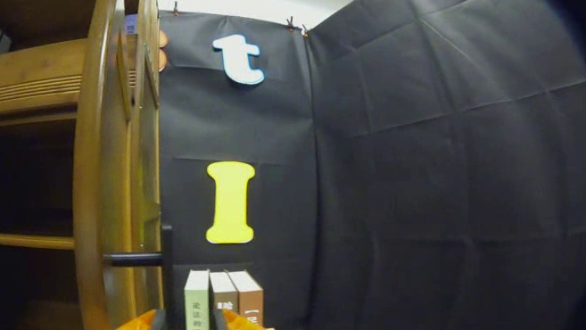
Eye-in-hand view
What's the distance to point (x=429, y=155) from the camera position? Close to 0.760 meters.
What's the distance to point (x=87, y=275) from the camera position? Close to 0.085 meters.
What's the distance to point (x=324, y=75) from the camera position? Close to 1.186 meters.
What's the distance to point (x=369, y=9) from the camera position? Close to 0.960 meters.
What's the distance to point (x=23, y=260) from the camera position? Close to 0.460 meters.
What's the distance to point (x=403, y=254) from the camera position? Close to 0.774 meters.
